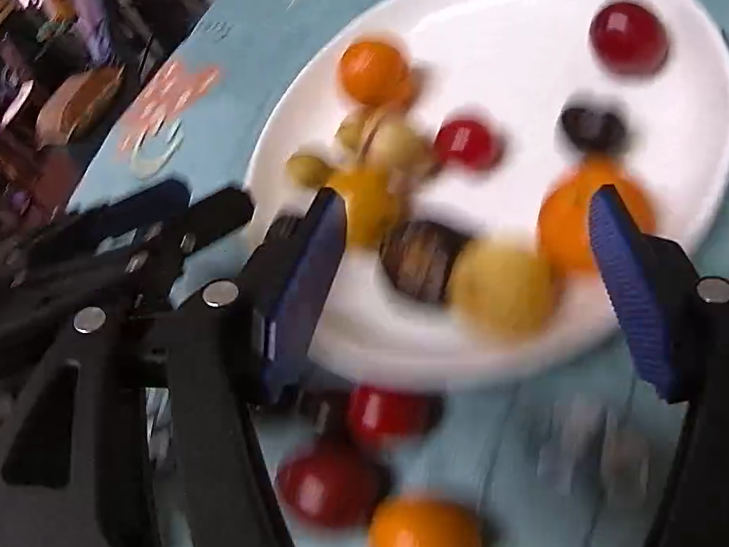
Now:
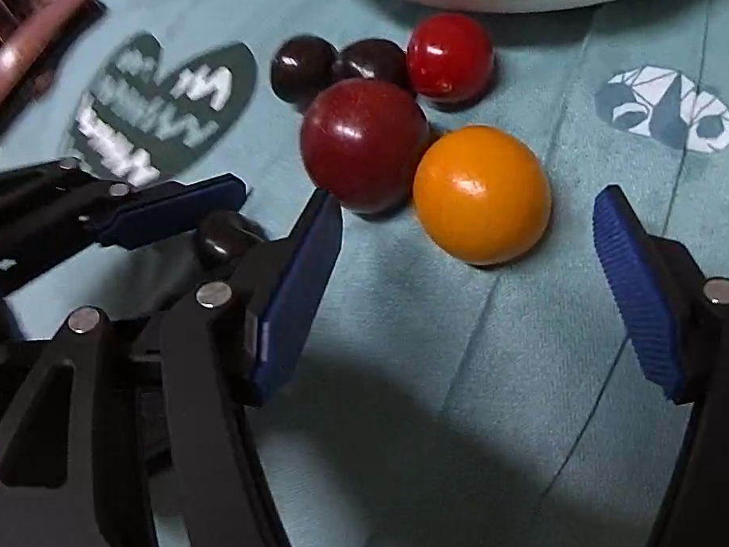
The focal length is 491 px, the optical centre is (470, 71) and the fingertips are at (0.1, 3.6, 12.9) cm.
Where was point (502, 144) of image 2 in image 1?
[435, 514]
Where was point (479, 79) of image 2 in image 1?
[416, 430]
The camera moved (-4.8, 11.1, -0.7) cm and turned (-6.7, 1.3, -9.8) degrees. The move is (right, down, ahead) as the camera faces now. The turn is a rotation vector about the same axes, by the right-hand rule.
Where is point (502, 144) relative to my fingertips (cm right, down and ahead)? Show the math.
Same point in image 1: (435, 514)
Lens distortion: too large to triangulate
Depth ~ 12.8 cm
Right of the camera = (x - centre x) * depth / focal length = (502 - 470) * 12.8 / 491 = 0.8 cm
Down from the camera = (y - centre y) * depth / focal length = (144 - 71) * 12.8 / 491 = 1.9 cm
From the fingertips = (right, down, depth) - fingertips = (0.8, 1.9, 12.8) - (0.1, 3.6, 12.9) = (0.7, -1.7, -0.1) cm
Is that point where the fingertips would close? maybe
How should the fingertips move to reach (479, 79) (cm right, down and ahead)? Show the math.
Same point in image 1: (416, 430)
Lens distortion: too large to triangulate
Depth ~ 16.7 cm
Right of the camera = (x - centre x) * depth / focal length = (479 - 470) * 16.7 / 491 = 0.3 cm
Down from the camera = (y - centre y) * depth / focal length = (79 - 71) * 16.7 / 491 = 0.3 cm
From the fingertips = (right, down, depth) - fingertips = (0.3, 0.3, 16.7) - (0.1, 3.6, 12.9) = (0.2, -3.3, 3.8) cm
Is that point where the fingertips would close? no
